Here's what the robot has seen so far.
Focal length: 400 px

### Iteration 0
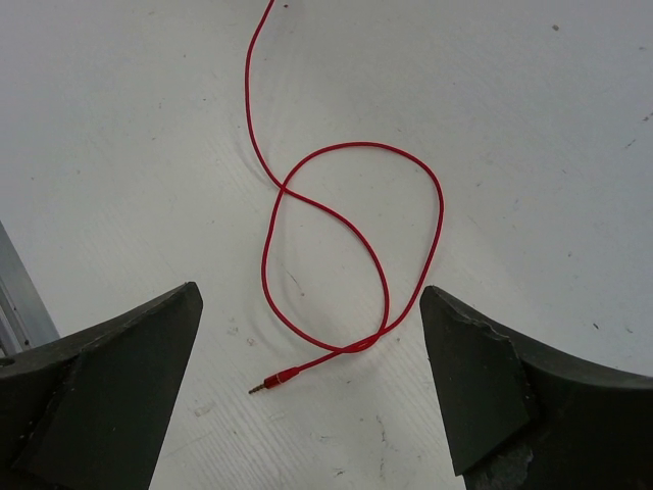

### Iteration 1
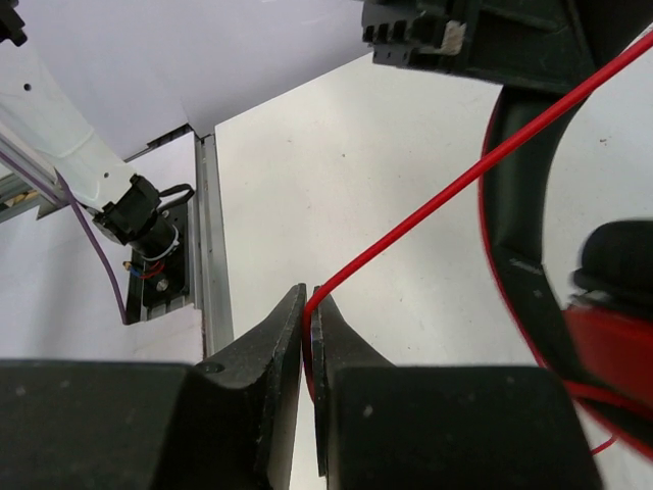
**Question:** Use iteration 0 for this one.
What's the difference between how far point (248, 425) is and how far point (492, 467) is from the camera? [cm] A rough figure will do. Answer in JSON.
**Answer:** {"estimate_cm": 17}

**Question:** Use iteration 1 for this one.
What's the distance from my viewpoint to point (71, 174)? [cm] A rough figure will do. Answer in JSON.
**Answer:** {"estimate_cm": 45}

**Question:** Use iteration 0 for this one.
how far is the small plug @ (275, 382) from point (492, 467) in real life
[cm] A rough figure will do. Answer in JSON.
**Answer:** {"estimate_cm": 19}

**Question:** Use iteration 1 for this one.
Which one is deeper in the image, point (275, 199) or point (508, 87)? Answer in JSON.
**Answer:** {"estimate": "point (275, 199)"}

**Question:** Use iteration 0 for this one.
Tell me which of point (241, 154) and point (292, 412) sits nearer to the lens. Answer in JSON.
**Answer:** {"estimate": "point (292, 412)"}

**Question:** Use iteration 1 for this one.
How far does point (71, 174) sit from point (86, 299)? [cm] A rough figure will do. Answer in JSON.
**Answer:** {"estimate_cm": 25}

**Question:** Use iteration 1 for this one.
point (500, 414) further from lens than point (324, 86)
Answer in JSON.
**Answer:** {"estimate": false}

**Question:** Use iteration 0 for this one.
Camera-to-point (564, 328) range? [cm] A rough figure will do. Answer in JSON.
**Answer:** {"estimate_cm": 27}

